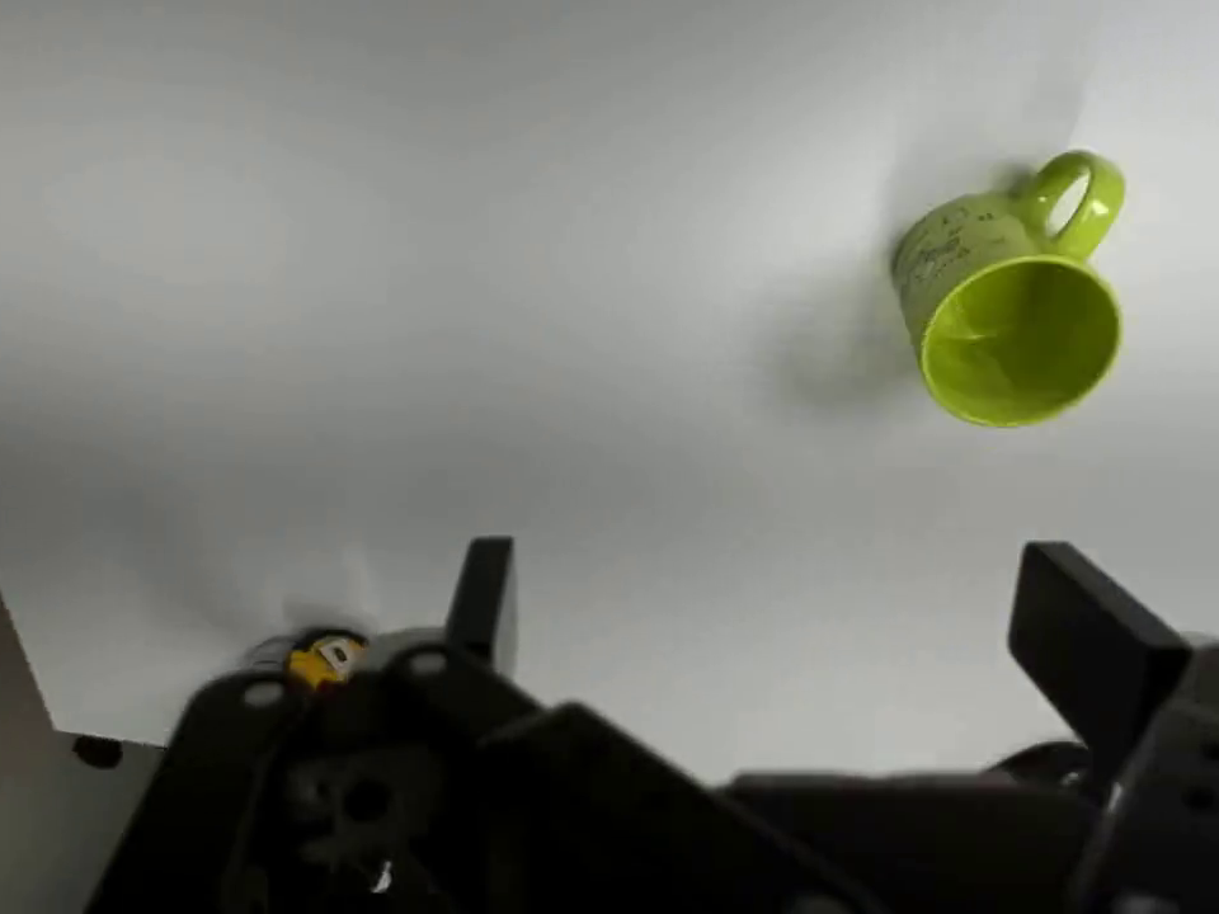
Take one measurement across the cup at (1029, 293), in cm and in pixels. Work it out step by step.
Real size: about 11.0 cm
Opposite edges: (987, 194), (1075, 401)
Size in pixels = sqrt((1075 - 987)^2 + (401 - 194)^2) = 225 px
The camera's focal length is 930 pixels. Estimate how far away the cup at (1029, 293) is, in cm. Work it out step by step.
Distance from the camera = focal length * real size / size in pixels = 930 * 11.0 / 225 = 45.5 cm
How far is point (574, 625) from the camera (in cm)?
67.8
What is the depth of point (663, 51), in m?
0.457
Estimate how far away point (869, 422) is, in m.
0.555
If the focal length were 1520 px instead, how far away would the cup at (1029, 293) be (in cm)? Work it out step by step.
Distance from the camera = focal length * real size / size in pixels = 1520 * 11.0 / 225 = 74.3 cm
